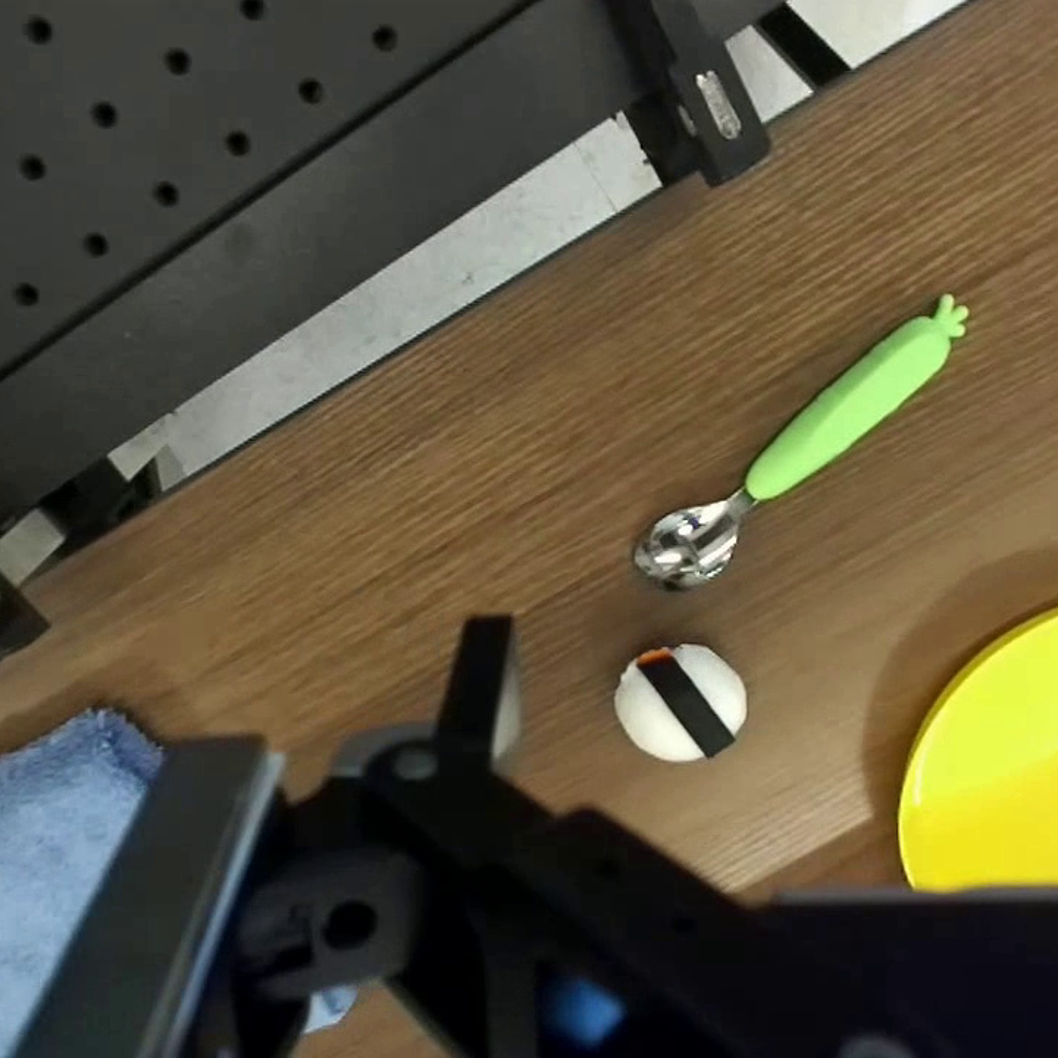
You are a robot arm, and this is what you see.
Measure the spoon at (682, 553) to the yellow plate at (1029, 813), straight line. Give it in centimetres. The real-world distance between the spoon at (682, 553) and the yellow plate at (1029, 813) is approximately 19.5 cm.
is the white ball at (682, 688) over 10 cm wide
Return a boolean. False
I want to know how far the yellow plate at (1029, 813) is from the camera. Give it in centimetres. The yellow plate at (1029, 813) is at a depth of 46.2 cm.
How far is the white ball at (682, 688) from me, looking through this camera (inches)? Measured from the camera, the white ball at (682, 688) is 16.3 in away.
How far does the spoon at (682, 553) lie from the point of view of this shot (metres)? Measured from the camera, the spoon at (682, 553) is 0.410 m away.
